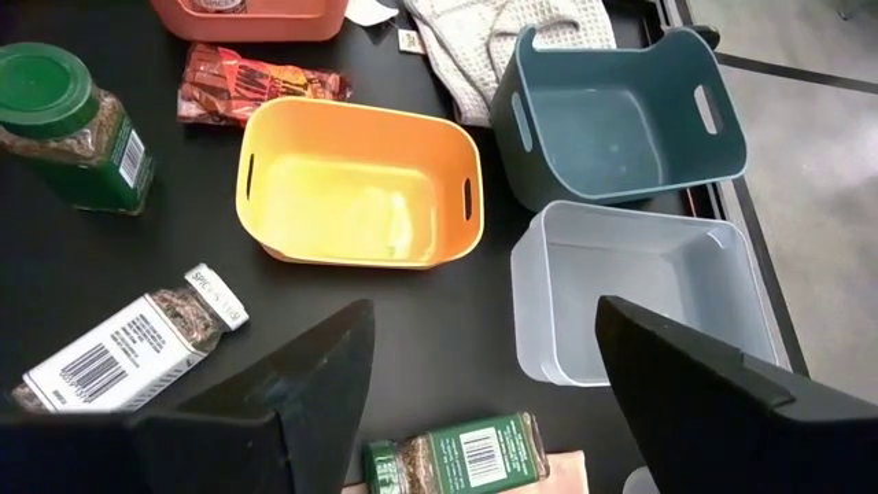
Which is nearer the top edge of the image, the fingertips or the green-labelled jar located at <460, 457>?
the fingertips
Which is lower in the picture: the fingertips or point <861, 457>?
point <861, 457>
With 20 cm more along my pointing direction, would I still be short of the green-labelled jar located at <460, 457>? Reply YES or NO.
NO
